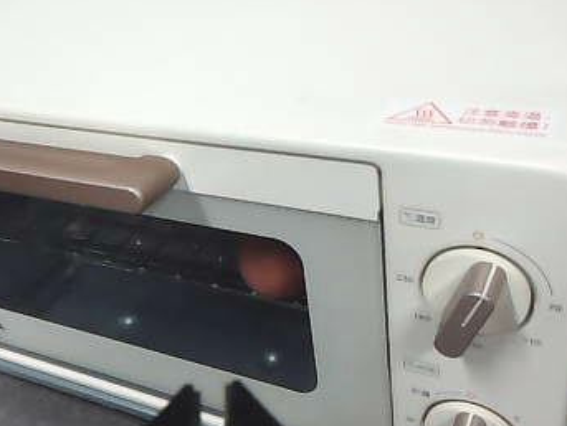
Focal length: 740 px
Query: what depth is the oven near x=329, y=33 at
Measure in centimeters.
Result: 32.9 cm
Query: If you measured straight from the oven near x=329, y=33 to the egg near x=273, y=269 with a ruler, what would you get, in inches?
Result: 4.2 in
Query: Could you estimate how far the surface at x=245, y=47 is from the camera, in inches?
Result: 12.9 in
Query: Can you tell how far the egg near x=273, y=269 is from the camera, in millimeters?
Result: 332 mm
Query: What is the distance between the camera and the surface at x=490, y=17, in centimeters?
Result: 32.2 cm
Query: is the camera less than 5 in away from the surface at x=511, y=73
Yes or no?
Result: no
